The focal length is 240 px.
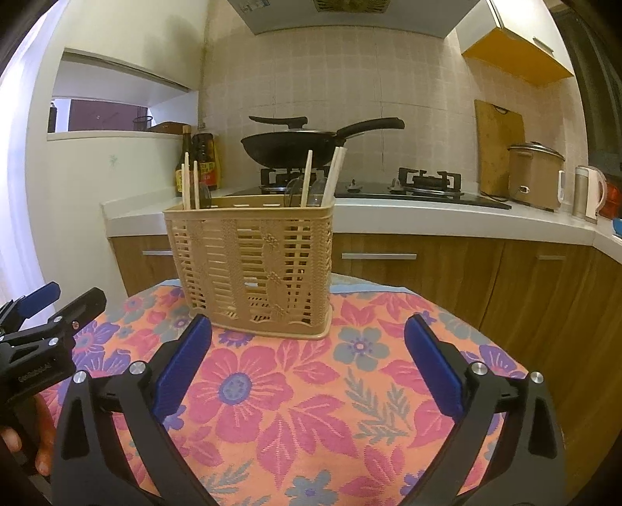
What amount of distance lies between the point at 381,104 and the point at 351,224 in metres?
0.74

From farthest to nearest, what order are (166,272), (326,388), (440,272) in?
(166,272) → (440,272) → (326,388)

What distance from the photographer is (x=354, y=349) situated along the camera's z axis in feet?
0.77

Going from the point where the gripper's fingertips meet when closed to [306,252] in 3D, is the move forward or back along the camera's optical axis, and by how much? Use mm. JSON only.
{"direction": "forward", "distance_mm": 89}

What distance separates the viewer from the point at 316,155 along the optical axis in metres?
0.60

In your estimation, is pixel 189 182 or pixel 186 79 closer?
pixel 189 182

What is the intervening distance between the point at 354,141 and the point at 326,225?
0.83 m

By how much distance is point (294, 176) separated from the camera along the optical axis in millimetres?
681

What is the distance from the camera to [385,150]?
89.5 centimetres

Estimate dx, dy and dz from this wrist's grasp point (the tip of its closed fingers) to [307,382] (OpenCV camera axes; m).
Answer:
(-0.004, 0.082, 0.067)

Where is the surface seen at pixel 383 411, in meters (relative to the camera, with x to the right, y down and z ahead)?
(0.062, 0.132, 0.161)

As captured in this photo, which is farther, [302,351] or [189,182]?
[189,182]

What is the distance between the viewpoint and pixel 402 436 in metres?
0.14

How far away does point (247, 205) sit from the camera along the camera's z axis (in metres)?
0.28

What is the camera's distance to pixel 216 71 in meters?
0.82

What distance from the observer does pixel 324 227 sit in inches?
8.25

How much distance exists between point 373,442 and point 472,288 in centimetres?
45.3

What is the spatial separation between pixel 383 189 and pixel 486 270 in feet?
1.11

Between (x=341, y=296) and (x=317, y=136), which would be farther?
(x=317, y=136)

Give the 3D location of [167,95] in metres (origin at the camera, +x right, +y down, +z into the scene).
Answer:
(-0.680, -0.750, 0.798)

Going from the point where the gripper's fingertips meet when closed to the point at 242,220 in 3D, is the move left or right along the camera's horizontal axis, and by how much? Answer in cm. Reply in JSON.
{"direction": "left", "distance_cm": 6.3}

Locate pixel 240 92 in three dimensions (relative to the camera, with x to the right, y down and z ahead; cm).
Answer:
(-31.4, -71.9, 86.2)

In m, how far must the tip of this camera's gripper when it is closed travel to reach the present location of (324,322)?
0.13

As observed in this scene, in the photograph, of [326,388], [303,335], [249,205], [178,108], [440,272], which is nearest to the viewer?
[326,388]

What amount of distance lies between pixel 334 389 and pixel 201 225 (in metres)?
0.20

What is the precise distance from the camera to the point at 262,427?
0.15 m

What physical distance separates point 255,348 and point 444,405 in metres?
0.22
